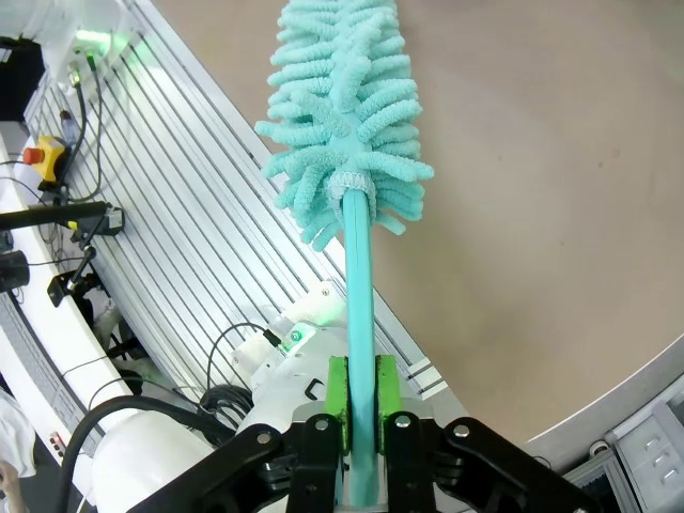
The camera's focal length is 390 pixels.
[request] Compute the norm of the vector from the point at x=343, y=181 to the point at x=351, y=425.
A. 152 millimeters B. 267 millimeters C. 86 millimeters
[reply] C
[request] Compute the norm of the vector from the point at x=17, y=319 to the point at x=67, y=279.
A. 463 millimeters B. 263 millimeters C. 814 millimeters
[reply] B
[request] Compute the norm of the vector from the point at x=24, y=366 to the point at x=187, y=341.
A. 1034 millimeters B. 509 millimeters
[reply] B
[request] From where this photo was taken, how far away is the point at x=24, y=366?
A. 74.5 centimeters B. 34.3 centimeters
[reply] A
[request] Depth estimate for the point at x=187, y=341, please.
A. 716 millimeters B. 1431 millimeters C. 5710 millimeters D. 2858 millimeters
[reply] A
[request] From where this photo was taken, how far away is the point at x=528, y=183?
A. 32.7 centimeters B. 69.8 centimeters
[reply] A
